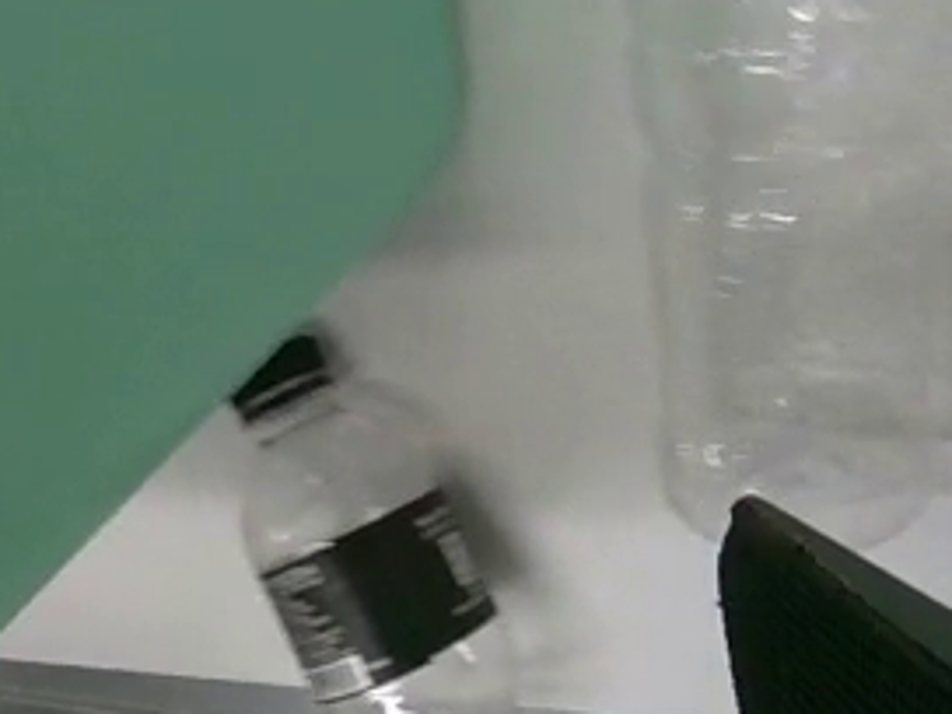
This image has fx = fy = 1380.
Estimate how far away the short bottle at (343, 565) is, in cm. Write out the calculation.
Real size ≈ 5.9 cm
Edge pixels: (267, 594), (457, 524)
Size in the image = √((457 - 267)² + (594 - 524)²) = 202 px
Distance from the camera = focal length × real size / size in the image = 1380 × 5.9 / 202 = 40.3 cm
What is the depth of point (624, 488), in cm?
39.9
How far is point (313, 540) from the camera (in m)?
0.39
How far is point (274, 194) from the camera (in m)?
0.28
